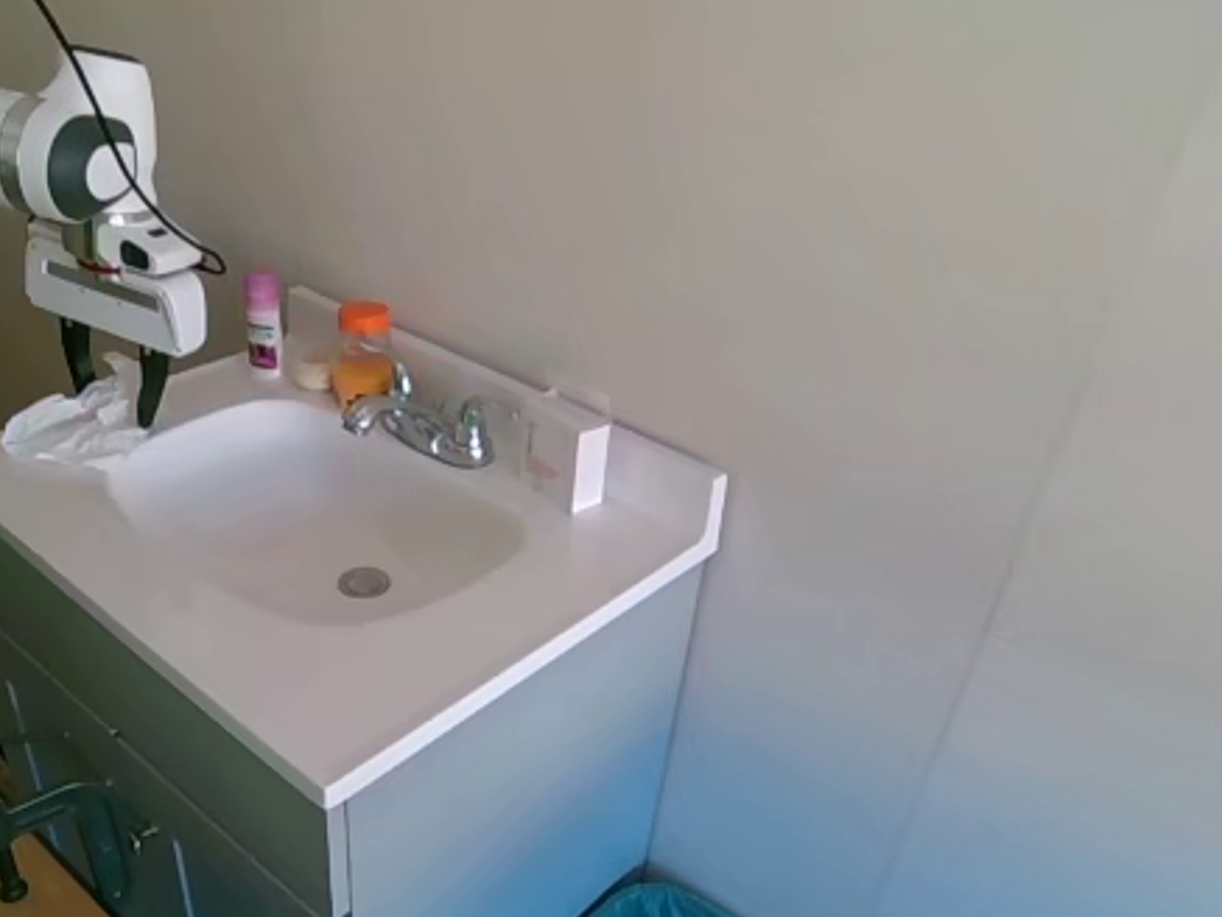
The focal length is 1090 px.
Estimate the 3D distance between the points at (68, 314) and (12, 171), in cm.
21.6
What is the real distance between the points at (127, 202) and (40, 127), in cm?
12.4
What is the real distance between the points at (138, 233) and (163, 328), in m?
0.087
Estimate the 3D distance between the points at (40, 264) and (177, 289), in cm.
16.6
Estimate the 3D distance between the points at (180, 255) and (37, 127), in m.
0.169
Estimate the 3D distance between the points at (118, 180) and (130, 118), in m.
0.064
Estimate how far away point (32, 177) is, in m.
0.878
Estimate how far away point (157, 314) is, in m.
1.028
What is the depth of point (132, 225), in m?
1.000
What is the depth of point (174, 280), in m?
1.013
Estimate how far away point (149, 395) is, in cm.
109.1
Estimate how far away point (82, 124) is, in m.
0.883
